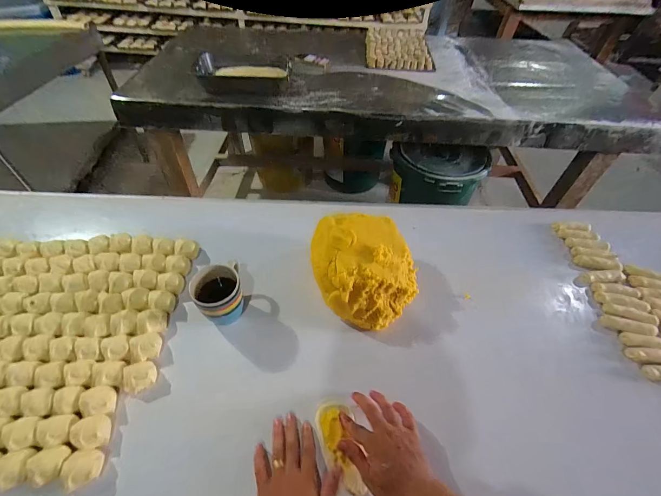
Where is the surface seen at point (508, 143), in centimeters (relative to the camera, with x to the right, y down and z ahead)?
(73.5, -43.2, 128.8)

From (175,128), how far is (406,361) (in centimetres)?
129.0

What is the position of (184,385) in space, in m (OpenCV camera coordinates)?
(-0.259, 0.244, 0.554)

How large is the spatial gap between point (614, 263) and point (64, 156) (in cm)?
260.6

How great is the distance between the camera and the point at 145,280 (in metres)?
0.634

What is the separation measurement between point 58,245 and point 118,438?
0.433m

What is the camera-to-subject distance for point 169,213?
2.648 ft

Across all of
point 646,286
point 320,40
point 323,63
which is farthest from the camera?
point 320,40

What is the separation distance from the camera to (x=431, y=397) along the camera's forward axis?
0.563 metres

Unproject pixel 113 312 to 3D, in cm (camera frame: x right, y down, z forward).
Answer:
(-40.8, 12.1, 58.7)

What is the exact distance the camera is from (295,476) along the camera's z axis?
445 mm

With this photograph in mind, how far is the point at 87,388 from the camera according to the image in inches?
20.14

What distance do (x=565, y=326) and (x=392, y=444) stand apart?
495 millimetres

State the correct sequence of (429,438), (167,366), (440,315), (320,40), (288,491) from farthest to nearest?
(320,40)
(440,315)
(167,366)
(429,438)
(288,491)

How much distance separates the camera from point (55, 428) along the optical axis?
1.556 feet

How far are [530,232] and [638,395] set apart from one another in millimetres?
381

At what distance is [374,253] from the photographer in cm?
58.0

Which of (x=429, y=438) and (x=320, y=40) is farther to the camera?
(x=320, y=40)

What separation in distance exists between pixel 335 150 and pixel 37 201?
1522 mm

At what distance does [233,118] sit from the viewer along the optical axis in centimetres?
184.9

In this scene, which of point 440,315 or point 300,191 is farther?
point 300,191

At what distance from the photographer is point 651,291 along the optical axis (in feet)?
2.261

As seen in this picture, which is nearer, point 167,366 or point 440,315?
point 167,366
